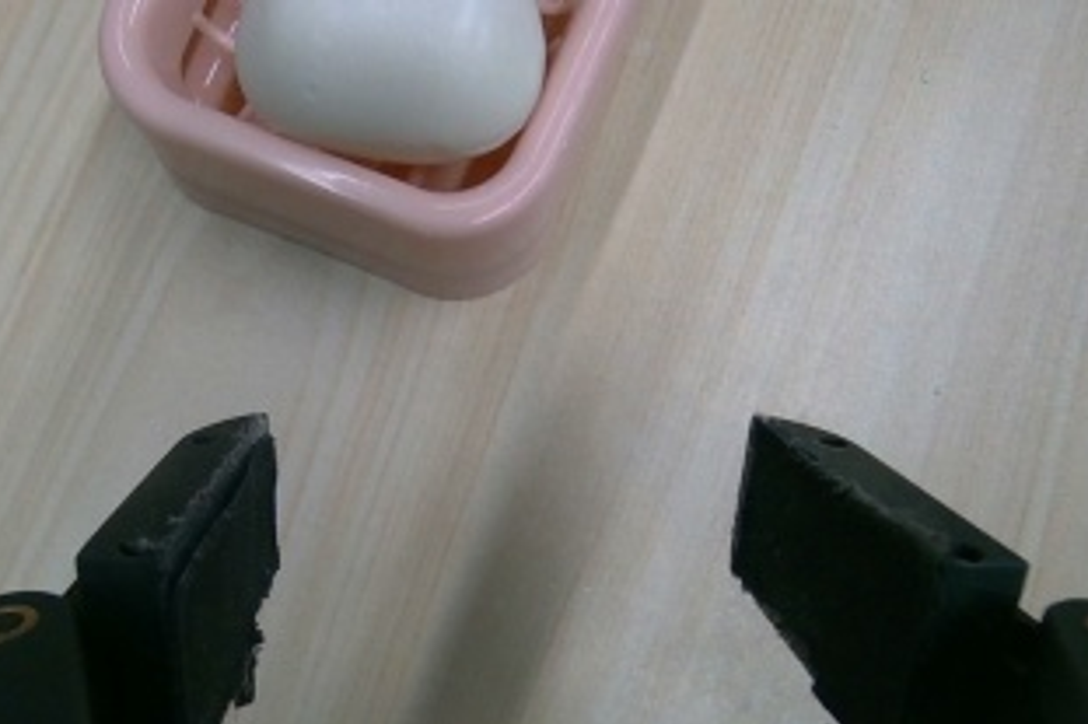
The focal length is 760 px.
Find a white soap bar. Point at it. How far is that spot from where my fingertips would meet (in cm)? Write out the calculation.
Where the fingertips would meet: pixel (505, 470), depth: about 11.4 cm
White soap bar: pixel (386, 78), depth: about 11.8 cm
Ahead = object depth - fingertip depth = 11.8 - 11.4 = 0.4 cm
Right of the fingertips: about -1.8 cm
Down from the fingertips: about -6.1 cm
Distance = sqrt(ahead^2 + right^2 + down^2) = sqrt(0.4^2 + (-1.8)^2 + (-6.1)^2) = 6.4 cm
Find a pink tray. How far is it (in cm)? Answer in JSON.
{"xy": [439, 225], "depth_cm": 12.5}
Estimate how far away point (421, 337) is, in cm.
15.5
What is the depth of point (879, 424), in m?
0.150
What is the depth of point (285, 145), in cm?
12.7
